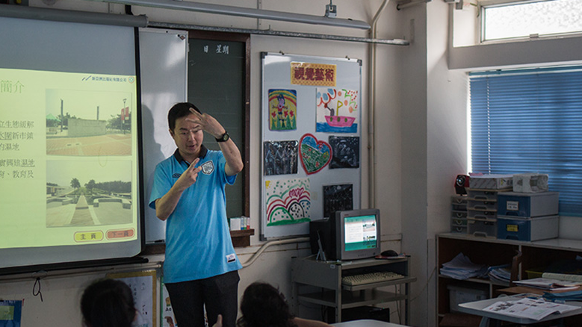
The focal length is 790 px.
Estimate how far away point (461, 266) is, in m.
5.992
